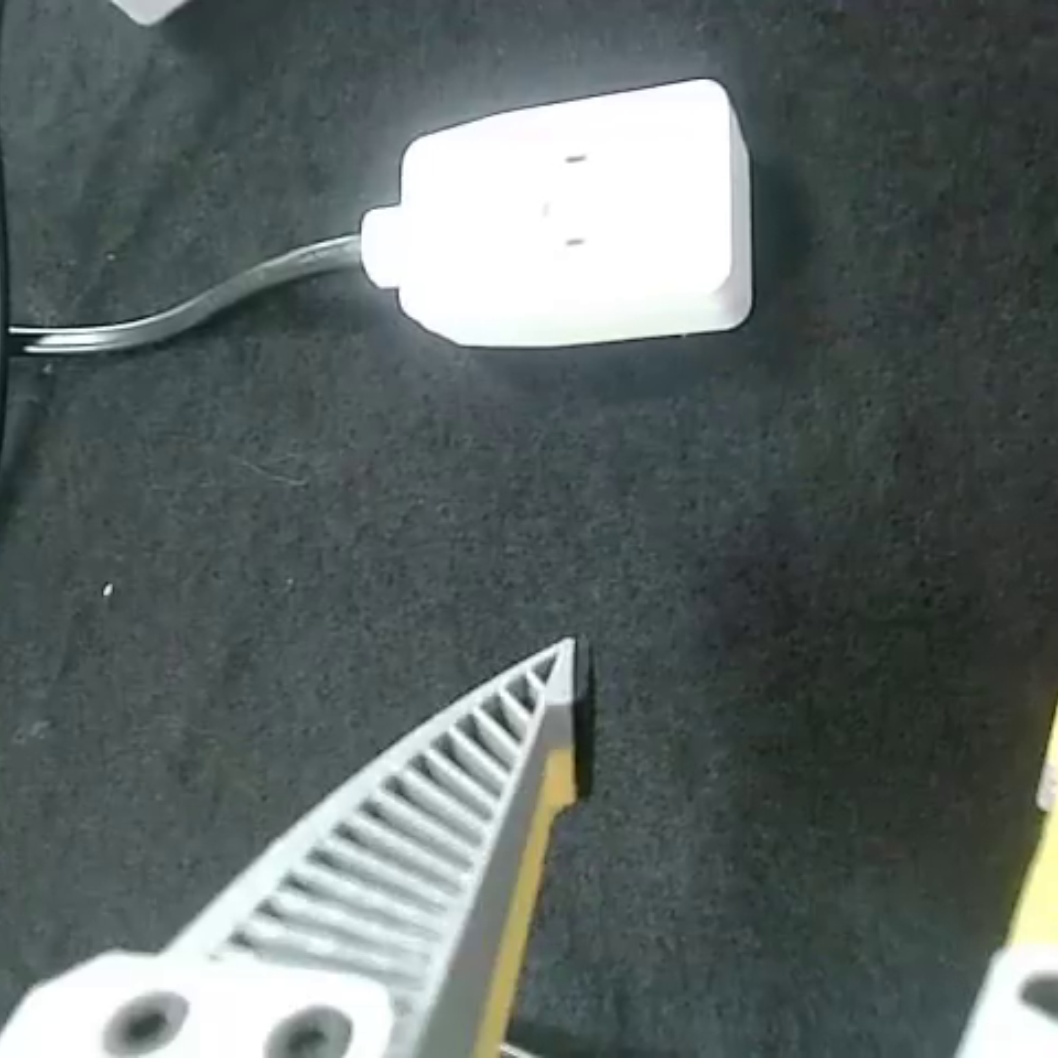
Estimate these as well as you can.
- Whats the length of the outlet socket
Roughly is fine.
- 50mm
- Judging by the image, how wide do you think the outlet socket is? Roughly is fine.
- 29mm
